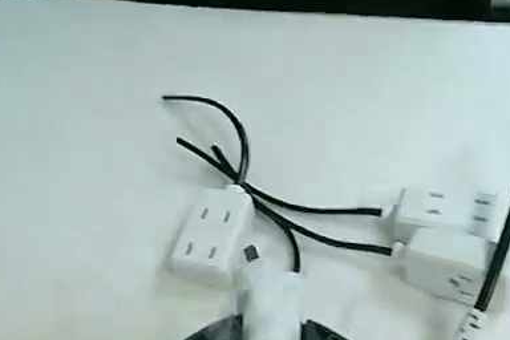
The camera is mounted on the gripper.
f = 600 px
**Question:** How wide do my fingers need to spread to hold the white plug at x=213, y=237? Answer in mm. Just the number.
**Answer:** 34

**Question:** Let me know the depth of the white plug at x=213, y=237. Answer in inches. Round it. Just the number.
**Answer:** 12

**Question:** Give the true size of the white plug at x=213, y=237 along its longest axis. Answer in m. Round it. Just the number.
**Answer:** 0.06

